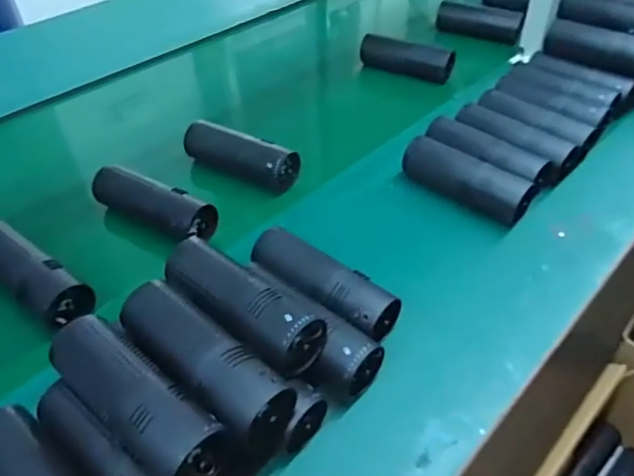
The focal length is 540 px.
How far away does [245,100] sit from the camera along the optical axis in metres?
2.302

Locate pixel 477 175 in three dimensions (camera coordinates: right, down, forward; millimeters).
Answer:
(195, -76, 655)

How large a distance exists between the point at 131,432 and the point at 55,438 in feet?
0.309

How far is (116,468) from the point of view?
1.321ft

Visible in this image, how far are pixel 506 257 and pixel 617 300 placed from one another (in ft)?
2.010

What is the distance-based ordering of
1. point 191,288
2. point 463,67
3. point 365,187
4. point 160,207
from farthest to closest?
point 463,67, point 365,187, point 160,207, point 191,288

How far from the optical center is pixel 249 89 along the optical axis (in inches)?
89.63

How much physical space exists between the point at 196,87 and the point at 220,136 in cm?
159.3

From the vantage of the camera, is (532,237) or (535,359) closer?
(535,359)

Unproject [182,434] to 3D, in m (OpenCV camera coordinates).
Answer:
(-0.092, 0.134, 0.369)

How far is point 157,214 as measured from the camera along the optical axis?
2.085 ft

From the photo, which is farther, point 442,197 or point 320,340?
point 442,197

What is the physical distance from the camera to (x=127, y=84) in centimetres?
200.3

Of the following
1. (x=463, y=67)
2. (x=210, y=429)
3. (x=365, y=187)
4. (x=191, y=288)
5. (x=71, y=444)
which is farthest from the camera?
(x=463, y=67)

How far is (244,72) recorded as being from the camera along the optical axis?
2270mm

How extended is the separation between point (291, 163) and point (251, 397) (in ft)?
1.292

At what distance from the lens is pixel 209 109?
2298 millimetres

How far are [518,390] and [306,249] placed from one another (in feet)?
0.801

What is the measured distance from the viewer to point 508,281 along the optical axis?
618mm

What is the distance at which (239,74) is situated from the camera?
2.282 m

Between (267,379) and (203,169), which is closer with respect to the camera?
(267,379)

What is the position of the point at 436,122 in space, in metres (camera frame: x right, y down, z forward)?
(0.168, -0.162, 0.755)

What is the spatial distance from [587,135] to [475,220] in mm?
204
